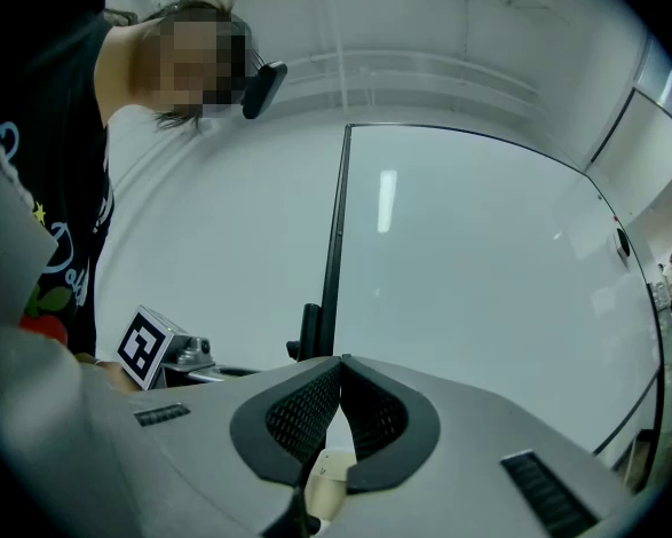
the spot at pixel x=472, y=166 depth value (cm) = 29
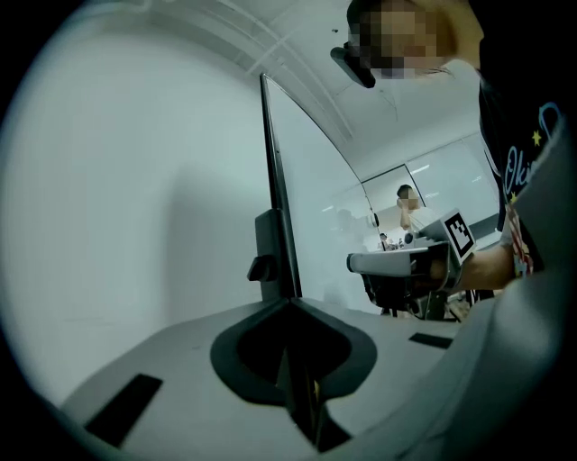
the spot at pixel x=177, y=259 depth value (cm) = 33
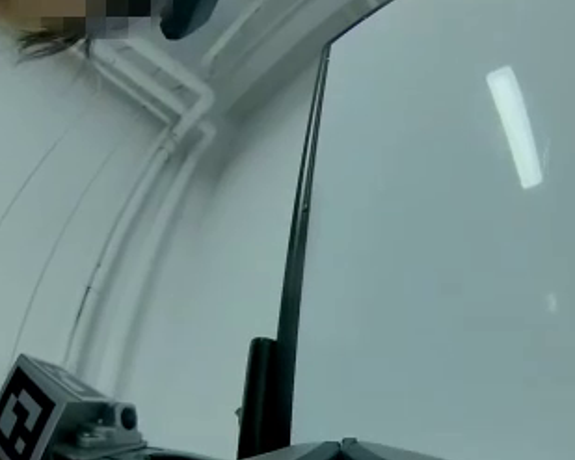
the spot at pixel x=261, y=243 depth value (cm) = 106
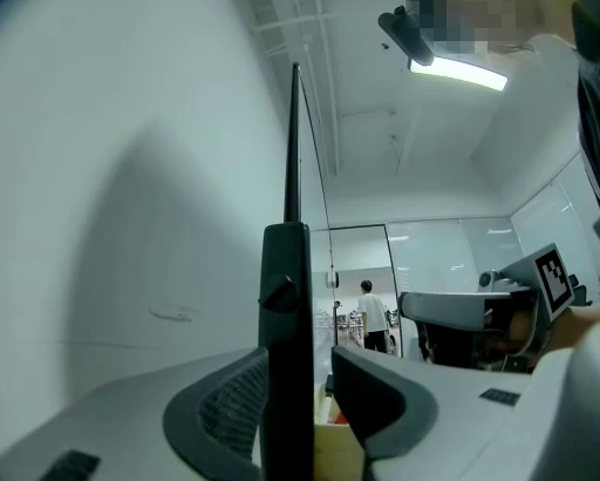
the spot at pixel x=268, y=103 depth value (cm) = 124
